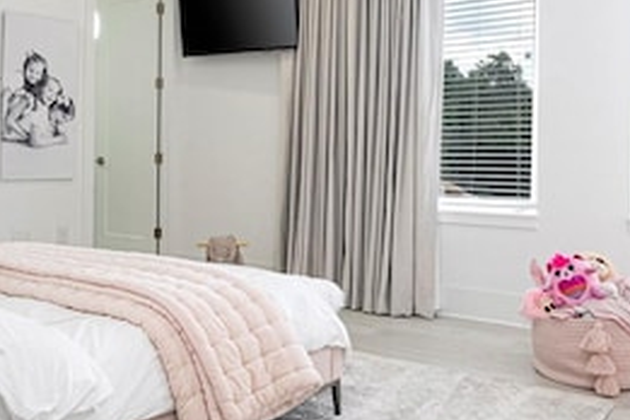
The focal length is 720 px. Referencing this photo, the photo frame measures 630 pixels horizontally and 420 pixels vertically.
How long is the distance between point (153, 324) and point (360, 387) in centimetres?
136

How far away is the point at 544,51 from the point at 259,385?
9.37 feet

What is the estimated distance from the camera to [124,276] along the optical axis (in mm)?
2457

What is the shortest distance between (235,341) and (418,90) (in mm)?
2670

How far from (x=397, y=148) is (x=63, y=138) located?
7.47ft

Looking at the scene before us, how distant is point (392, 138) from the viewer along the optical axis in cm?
464

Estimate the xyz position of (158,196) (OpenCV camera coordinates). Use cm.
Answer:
(-129, -12, 589)

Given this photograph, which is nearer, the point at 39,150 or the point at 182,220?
the point at 39,150

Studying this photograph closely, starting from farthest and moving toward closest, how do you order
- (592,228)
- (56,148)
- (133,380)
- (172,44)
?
(172,44)
(56,148)
(592,228)
(133,380)

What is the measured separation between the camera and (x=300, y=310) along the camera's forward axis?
104 inches

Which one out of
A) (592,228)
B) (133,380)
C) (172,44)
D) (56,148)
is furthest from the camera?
(172,44)

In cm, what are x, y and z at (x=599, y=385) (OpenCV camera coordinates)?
(122, 74, 319)

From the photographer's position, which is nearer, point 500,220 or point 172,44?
point 500,220

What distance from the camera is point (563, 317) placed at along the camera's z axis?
130 inches

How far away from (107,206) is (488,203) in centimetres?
334

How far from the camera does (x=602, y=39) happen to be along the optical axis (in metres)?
3.99

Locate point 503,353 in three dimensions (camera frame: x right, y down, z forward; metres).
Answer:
(0.97, 0.72, 3.80)

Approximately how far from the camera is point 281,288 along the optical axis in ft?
8.79

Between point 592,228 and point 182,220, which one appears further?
point 182,220

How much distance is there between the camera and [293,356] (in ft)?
7.95

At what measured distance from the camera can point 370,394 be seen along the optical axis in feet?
10.2

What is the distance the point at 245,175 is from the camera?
556 centimetres

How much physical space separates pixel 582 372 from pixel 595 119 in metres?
1.50
